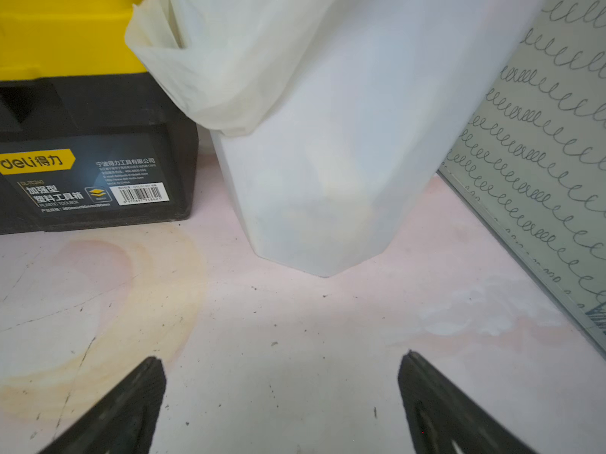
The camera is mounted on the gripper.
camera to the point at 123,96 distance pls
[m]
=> 0.141 m
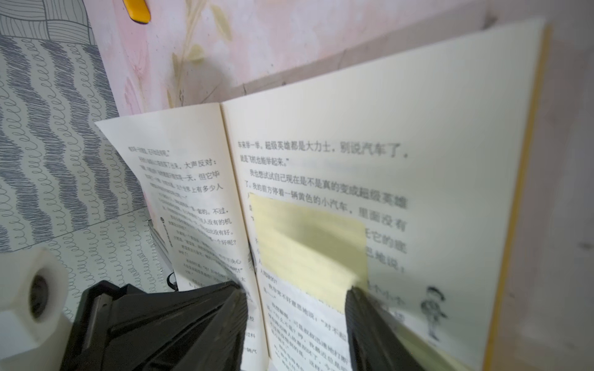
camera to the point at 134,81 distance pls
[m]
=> 0.292 m
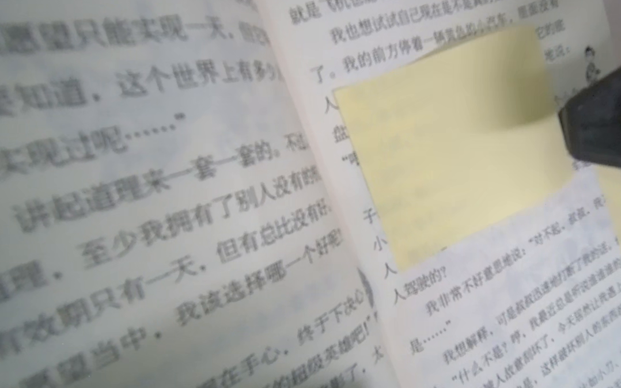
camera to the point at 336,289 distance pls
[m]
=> 0.093 m
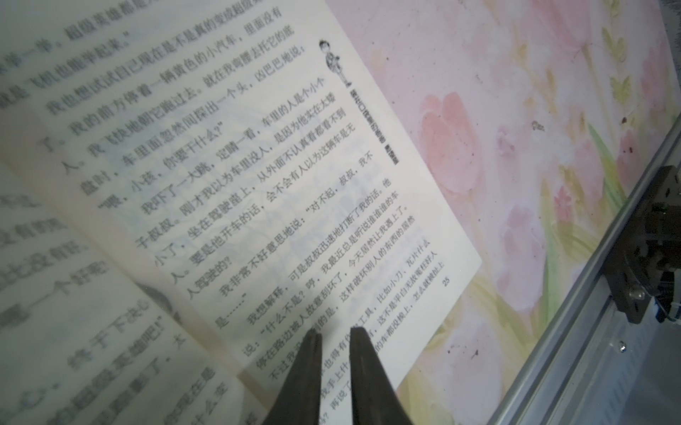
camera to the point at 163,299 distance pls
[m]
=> 0.085 m
